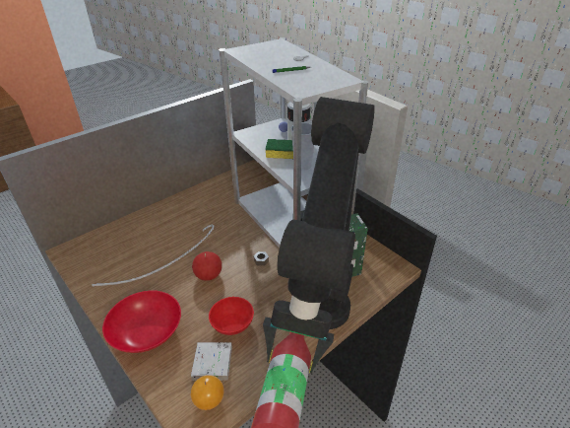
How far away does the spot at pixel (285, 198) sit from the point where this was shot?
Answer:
~153.3 centimeters
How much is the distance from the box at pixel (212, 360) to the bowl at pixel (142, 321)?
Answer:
~23.4 centimeters
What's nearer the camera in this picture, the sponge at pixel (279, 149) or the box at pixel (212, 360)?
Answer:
the box
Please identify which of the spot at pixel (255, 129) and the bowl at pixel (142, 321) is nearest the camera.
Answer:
the bowl at pixel (142, 321)
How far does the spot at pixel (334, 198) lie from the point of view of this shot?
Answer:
~73.5 centimeters
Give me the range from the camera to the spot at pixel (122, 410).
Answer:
~193.1 centimeters
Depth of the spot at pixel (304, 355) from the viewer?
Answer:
~83.7 centimeters
